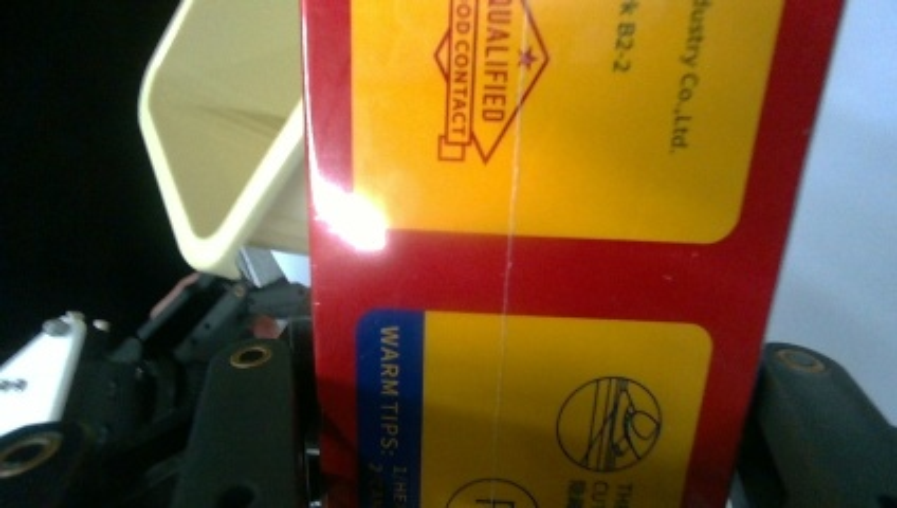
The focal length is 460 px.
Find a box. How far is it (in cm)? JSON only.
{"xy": [551, 255], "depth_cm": 6.1}
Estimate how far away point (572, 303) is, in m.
0.063
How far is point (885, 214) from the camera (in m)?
0.186
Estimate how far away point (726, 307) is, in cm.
6.2
